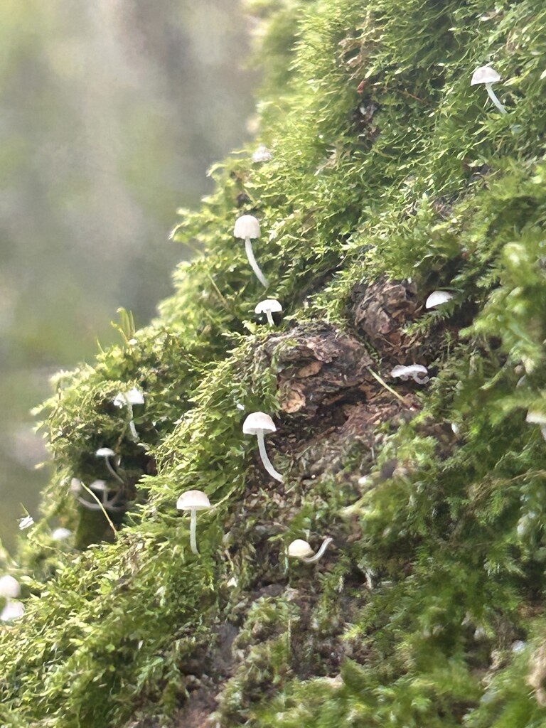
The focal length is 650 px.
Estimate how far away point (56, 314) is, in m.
0.208
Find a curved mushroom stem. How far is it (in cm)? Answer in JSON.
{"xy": [266, 458], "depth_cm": 11.7}
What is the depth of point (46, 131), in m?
0.208
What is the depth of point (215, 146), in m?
0.209
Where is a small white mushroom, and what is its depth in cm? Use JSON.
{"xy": [247, 234], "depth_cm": 15.5}
